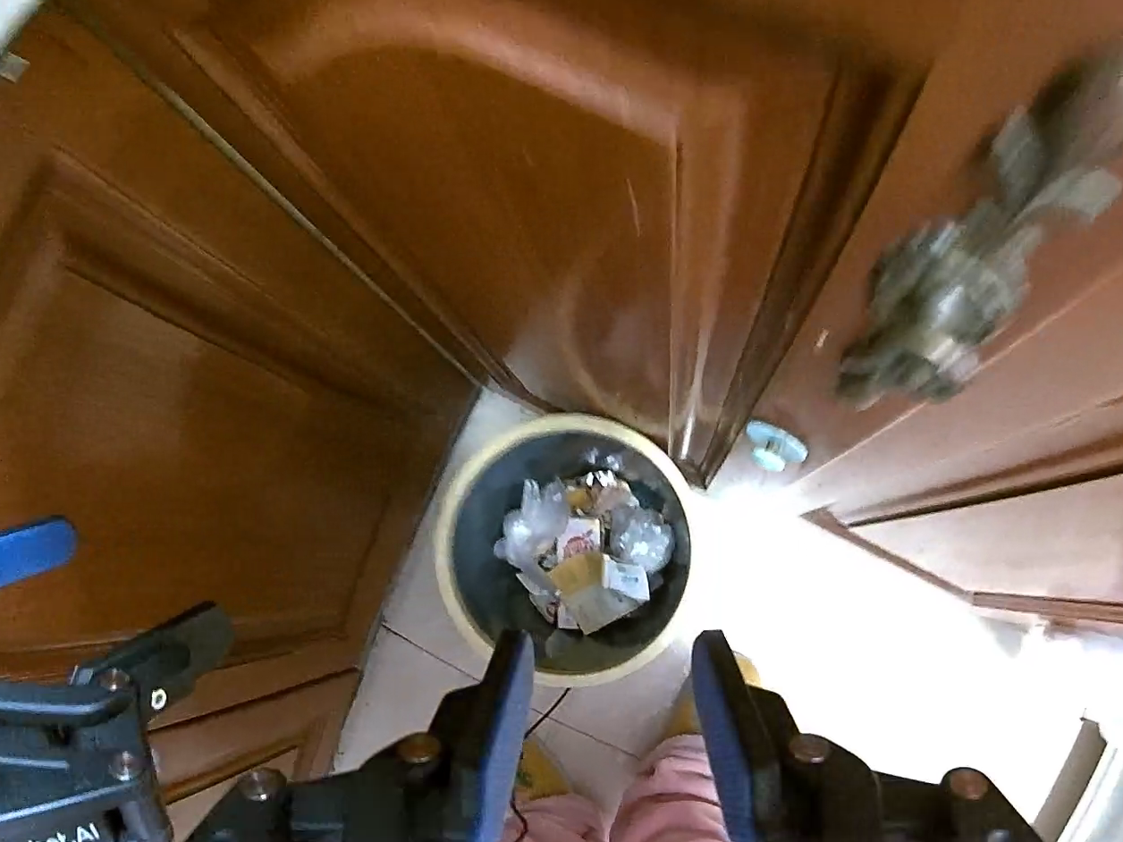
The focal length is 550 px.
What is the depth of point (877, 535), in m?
0.48
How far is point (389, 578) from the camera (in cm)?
68.1
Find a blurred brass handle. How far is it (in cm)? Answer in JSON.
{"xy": [938, 314], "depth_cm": 10.9}
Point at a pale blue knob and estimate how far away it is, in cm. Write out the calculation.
Location: (773, 450)
Edge pixels: (744, 434), (801, 463)
Size in the image = sqrt((801 - 744)^2 + (463 - 434)^2) = 64 px
Actual size ≈ 3.5 cm
Distance from the camera = focal length * actual size / size in the image = 550 * 3.5 / 64 = 30.1 cm
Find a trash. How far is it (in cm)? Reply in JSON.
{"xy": [583, 547], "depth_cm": 60.8}
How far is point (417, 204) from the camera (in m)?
0.22
